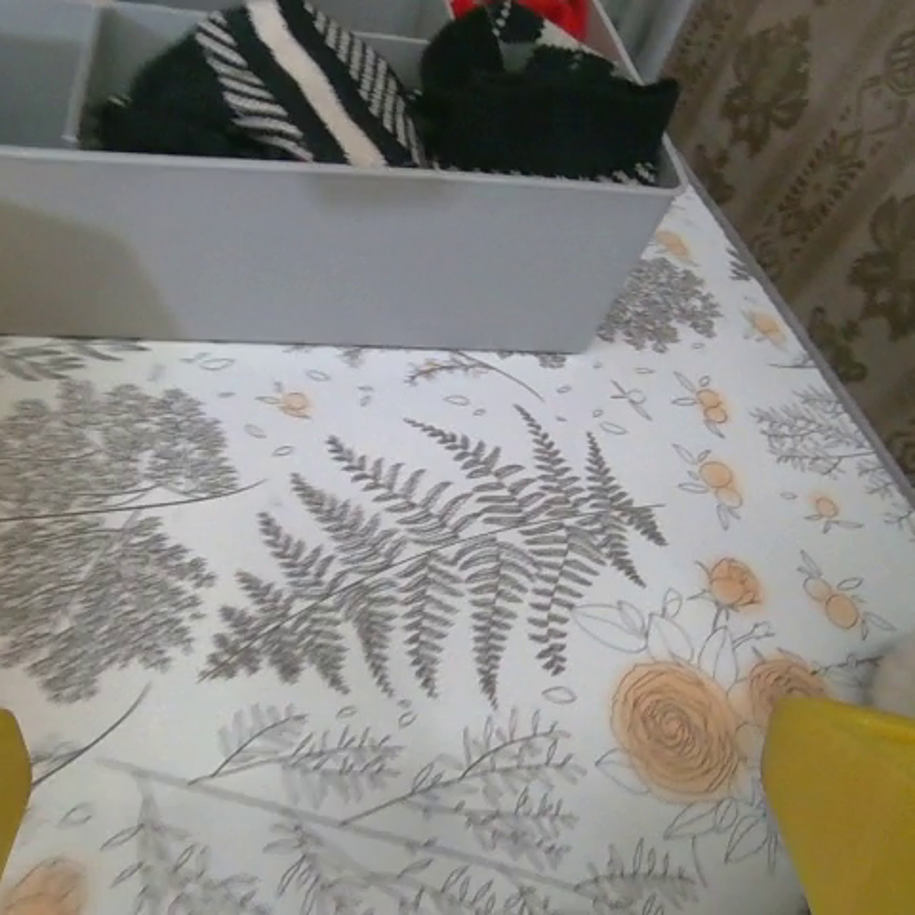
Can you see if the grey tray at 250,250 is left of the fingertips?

yes

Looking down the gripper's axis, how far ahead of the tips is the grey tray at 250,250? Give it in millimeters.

169

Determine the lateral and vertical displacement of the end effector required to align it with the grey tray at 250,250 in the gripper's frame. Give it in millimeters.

42 left, then 32 up

